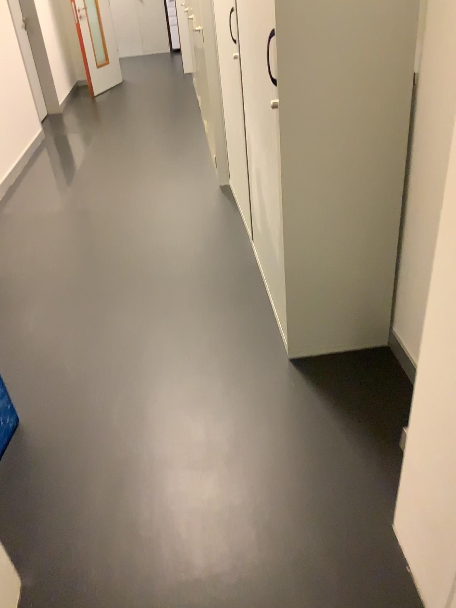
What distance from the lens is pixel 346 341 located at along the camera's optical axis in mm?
2060

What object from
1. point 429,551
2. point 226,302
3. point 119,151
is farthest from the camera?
point 119,151

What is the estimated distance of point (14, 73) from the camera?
4.32 m

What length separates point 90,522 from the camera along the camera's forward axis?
1.51 m

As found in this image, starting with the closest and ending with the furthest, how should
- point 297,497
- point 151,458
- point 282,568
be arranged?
1. point 282,568
2. point 297,497
3. point 151,458

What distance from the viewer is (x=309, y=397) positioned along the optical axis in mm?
1858

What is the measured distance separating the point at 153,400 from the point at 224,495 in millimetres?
499

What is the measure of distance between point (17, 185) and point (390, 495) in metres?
3.61

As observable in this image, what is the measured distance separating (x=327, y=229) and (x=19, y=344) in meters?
1.41

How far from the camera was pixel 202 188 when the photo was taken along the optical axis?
12.0 feet

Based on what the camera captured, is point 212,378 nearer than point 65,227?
Yes

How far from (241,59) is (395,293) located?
3.79ft

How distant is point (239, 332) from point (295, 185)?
756 mm

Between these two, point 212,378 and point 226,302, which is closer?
point 212,378

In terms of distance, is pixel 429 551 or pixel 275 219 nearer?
pixel 429 551

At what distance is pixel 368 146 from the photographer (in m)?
1.63

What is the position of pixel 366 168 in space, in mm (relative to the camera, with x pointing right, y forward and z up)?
(444, 1668, 436)

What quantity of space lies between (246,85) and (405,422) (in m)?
1.43

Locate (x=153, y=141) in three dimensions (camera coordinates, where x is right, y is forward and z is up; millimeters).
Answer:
(-678, 4709, 1478)

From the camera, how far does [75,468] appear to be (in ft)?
5.50

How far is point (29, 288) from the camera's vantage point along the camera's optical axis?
8.79 ft

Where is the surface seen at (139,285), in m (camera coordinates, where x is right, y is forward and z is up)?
(-0.45, 2.60, 0.09)

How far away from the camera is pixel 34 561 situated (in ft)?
4.65
